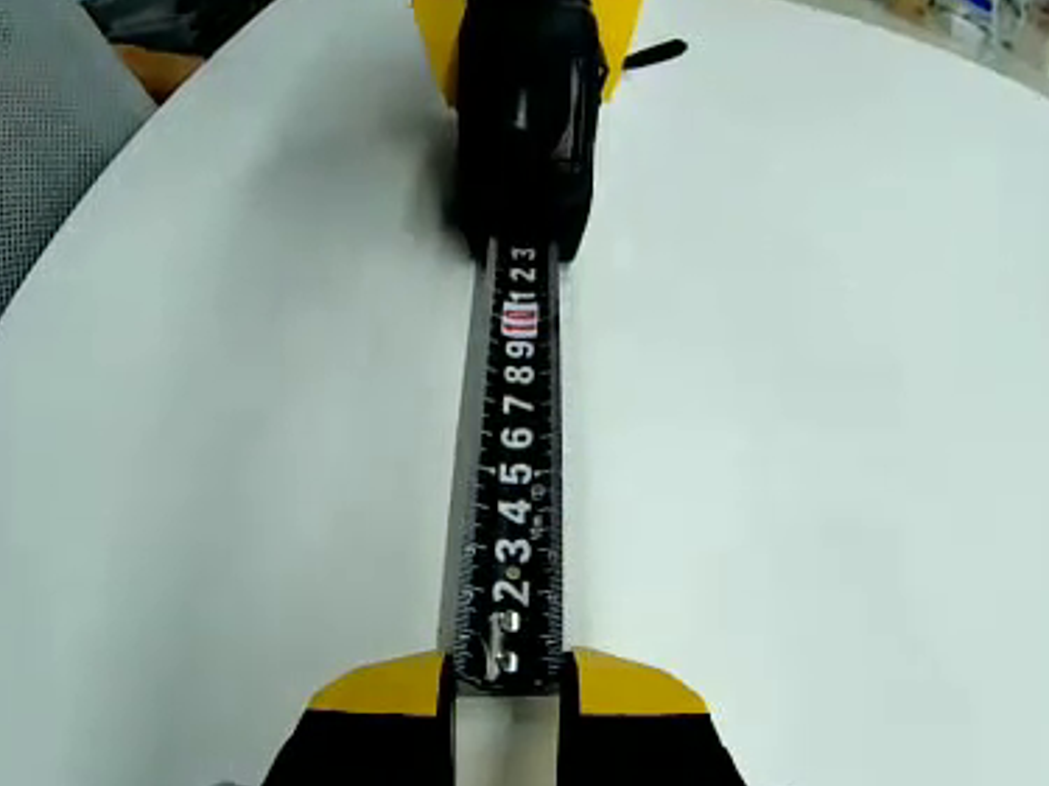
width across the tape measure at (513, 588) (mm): 21
